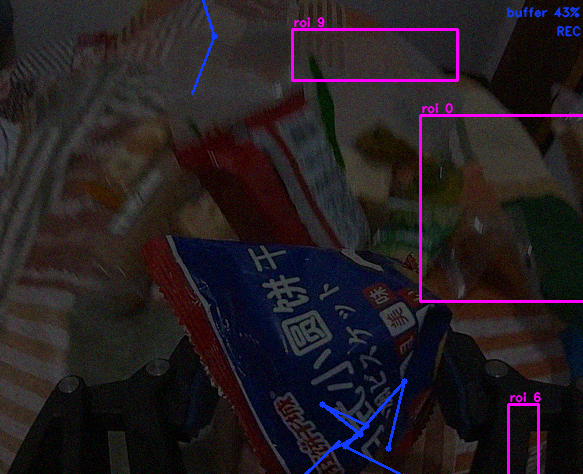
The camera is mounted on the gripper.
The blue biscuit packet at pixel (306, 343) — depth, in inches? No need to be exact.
The depth is 3 inches.
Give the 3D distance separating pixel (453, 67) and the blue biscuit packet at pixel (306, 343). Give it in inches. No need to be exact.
Looks like 96 inches.
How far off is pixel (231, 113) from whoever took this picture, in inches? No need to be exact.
9 inches from the camera.
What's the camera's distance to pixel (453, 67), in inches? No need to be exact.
About 74 inches from the camera.
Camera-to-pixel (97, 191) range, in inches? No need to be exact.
It's about 9 inches away.
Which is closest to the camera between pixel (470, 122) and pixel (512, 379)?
Pixel (512, 379) is closer.
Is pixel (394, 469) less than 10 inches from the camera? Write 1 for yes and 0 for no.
1
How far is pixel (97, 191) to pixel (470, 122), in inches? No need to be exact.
About 16 inches, straight-line.
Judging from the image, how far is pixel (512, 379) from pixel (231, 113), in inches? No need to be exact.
roughly 9 inches
